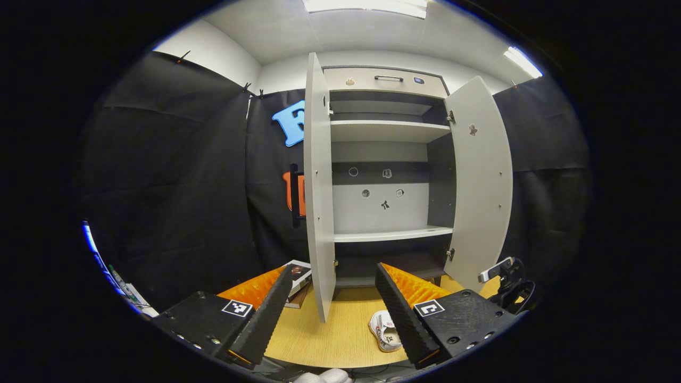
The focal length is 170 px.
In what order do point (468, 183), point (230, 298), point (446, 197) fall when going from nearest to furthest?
1. point (230, 298)
2. point (468, 183)
3. point (446, 197)

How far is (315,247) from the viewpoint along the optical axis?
0.940 ft

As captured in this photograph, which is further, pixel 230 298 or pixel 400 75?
pixel 400 75

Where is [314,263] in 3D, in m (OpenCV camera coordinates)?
(-0.047, 0.145, 0.288)

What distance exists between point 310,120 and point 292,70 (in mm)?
1201

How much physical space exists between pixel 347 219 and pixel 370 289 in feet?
1.241

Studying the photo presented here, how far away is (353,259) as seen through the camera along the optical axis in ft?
2.373

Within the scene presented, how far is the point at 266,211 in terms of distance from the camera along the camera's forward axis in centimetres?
91.4

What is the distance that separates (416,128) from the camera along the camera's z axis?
21.33 inches

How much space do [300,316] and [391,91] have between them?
1.015 metres

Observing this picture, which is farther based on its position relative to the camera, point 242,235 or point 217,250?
point 242,235

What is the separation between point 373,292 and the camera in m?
0.613

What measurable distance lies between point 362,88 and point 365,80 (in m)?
0.055

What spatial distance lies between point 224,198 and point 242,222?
7.63 inches

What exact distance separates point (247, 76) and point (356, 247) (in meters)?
1.507

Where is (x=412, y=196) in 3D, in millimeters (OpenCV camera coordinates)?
(342, 16, 755)

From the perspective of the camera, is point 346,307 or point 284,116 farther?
point 284,116

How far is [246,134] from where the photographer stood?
2.966 feet

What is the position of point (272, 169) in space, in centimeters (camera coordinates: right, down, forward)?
(-39.1, -15.8, 91.9)

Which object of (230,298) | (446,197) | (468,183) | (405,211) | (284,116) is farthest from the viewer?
(284,116)

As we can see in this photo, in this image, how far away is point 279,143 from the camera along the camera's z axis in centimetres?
92.5

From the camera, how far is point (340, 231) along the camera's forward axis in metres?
0.752

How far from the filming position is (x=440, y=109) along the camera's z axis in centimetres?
55.8
